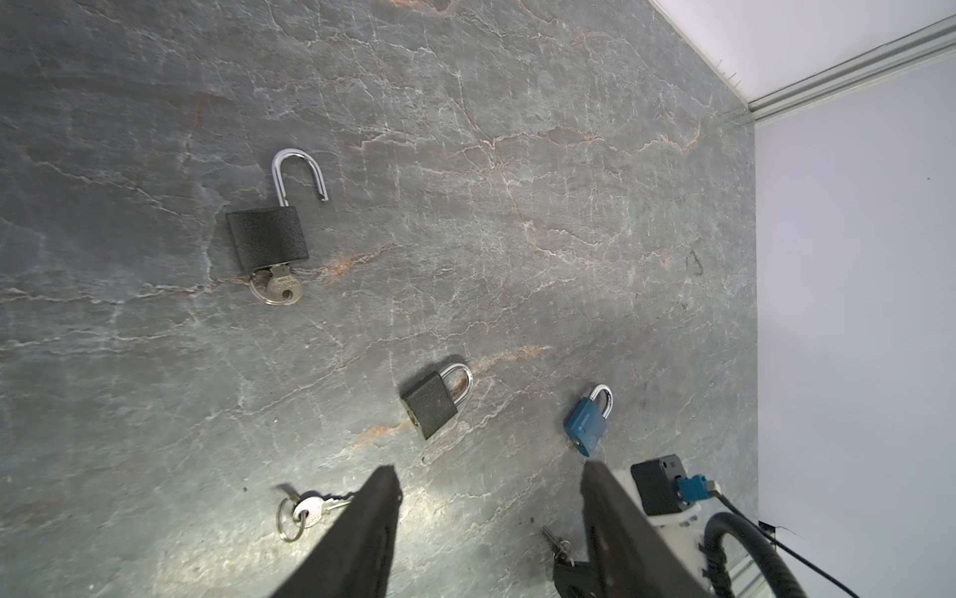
### If I tell you to grab whichever is farther left in the image, which do you take, the blue padlock at <585, 426> or the small dark padlock at <429, 403>?
the small dark padlock

### To bring the small dark padlock at <429, 403> toward the blue padlock at <585, 426>, should the gripper drag it rightward in the image?
yes

